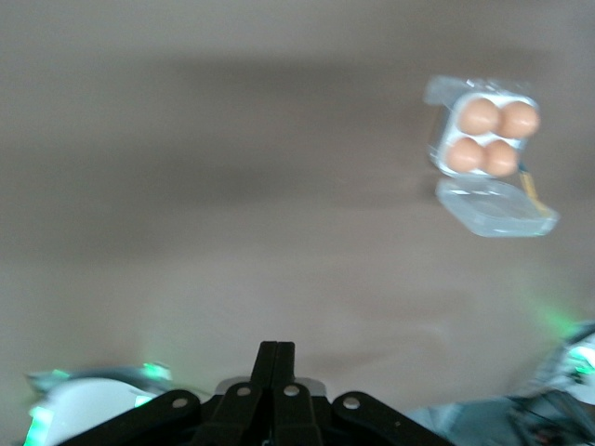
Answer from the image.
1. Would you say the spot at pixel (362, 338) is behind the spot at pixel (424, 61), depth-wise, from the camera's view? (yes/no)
Yes.
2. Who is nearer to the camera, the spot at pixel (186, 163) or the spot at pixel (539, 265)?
The spot at pixel (186, 163).
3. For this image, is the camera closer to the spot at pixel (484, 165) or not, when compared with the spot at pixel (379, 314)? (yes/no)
Yes.
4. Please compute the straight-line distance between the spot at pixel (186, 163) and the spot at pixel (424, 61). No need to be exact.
29 centimeters.
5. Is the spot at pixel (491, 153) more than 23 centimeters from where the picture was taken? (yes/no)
Yes.
